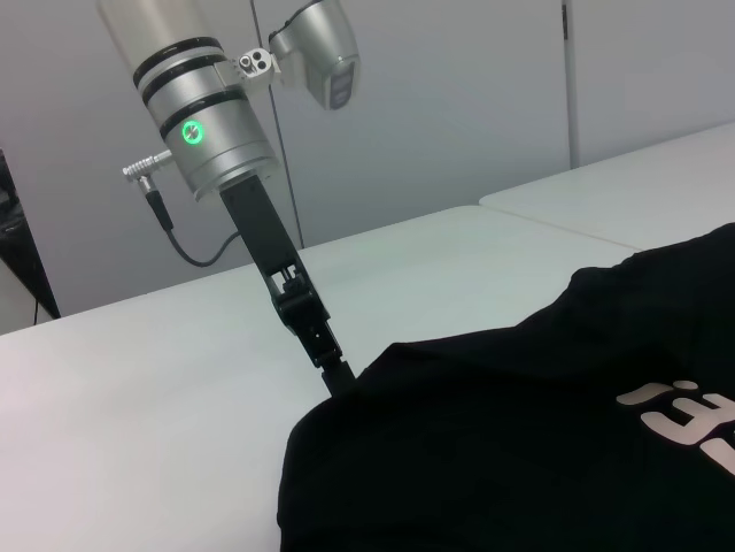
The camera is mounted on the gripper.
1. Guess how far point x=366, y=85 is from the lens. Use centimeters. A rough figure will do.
Approximately 86 cm.
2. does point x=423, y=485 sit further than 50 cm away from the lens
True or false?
False.
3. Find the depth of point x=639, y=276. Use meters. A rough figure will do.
0.57 m, roughly.
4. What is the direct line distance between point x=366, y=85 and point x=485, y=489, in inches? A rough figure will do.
Just about 24 in.
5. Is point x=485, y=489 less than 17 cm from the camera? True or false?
False.
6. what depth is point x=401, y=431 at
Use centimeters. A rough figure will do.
I'd estimate 42 cm.
